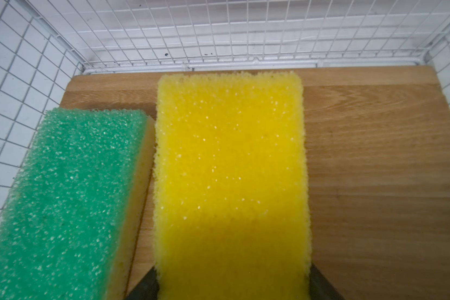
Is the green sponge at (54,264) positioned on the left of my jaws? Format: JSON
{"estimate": true}
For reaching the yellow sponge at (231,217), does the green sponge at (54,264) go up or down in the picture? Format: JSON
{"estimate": "up"}
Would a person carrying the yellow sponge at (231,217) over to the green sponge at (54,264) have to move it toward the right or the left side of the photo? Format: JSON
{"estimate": "left"}
